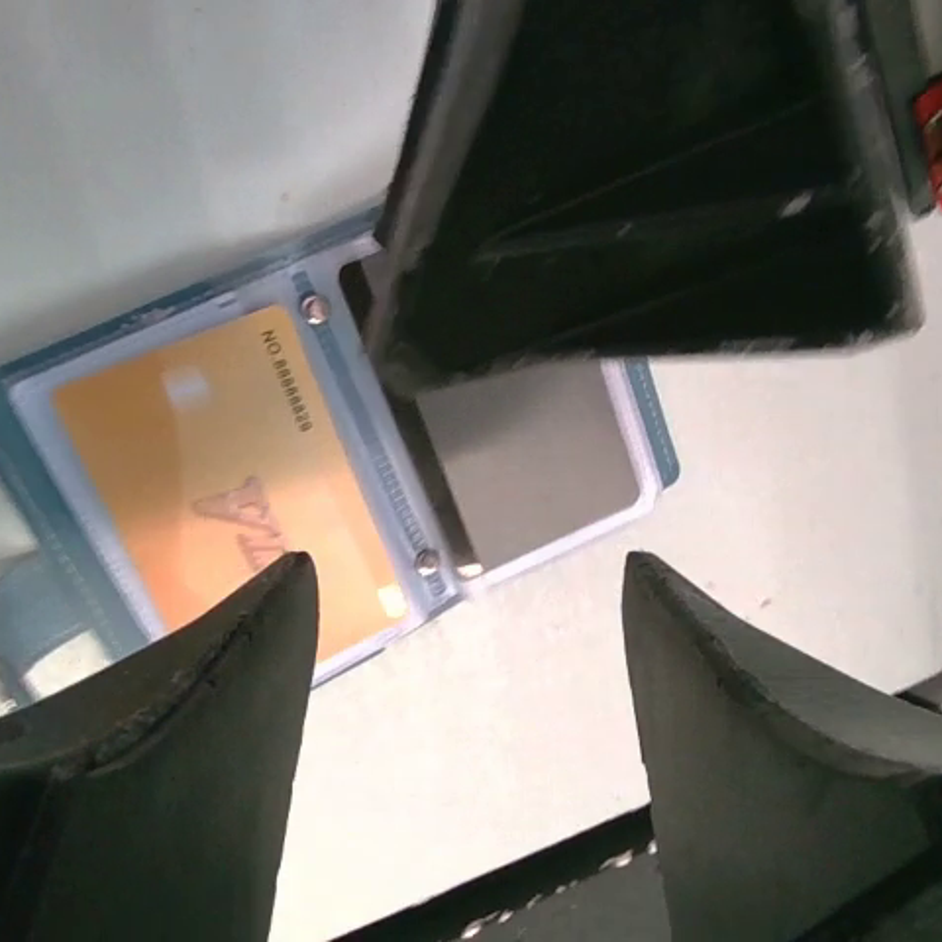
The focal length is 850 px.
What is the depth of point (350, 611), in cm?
21.3
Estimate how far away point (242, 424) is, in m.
0.193
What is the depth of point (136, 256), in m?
0.188
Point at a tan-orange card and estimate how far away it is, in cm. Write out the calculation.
Pixel: (210, 450)
Endpoints: (127, 548), (345, 460)
Span in the image = √((345 − 127)² + (548 − 460)²) = 235 px
Physical span ≈ 5.3 cm
Depth = focal length × physical span / span in the image = 850 × 5.3 / 235 = 19.2 cm
